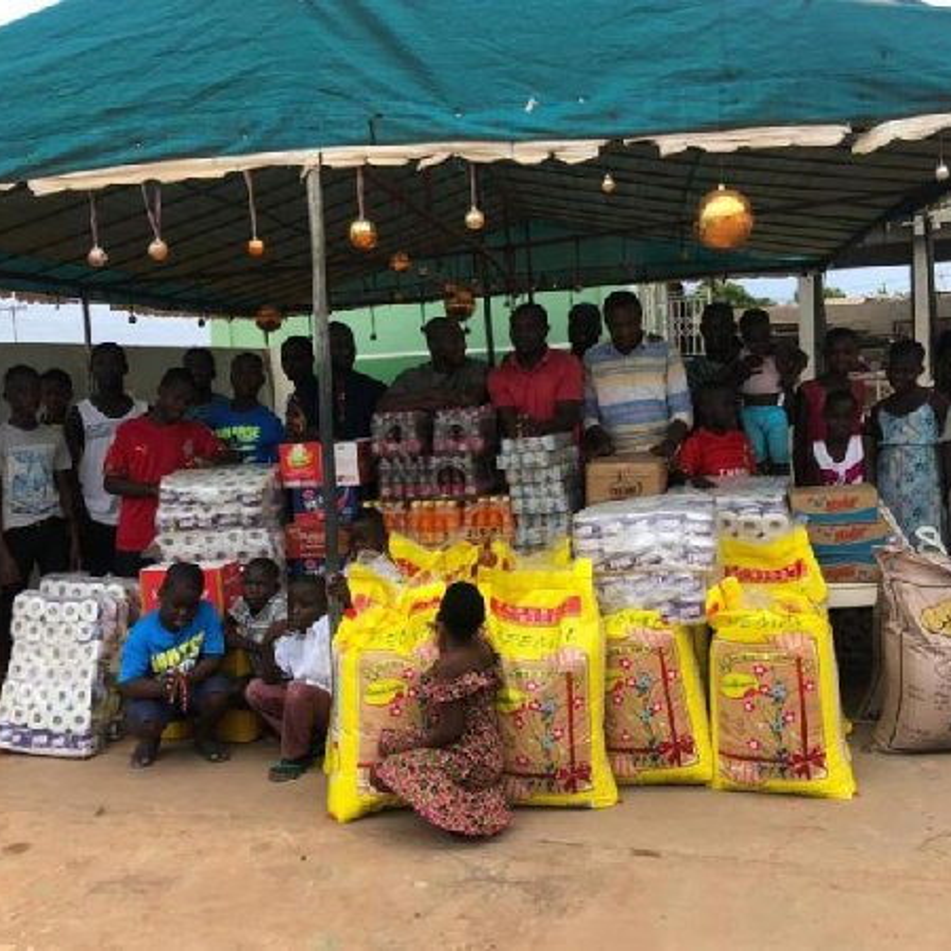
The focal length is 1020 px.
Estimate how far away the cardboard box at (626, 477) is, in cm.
466.0
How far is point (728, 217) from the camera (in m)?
3.90
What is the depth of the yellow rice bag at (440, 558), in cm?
434.4
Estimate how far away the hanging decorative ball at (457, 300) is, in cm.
770.1
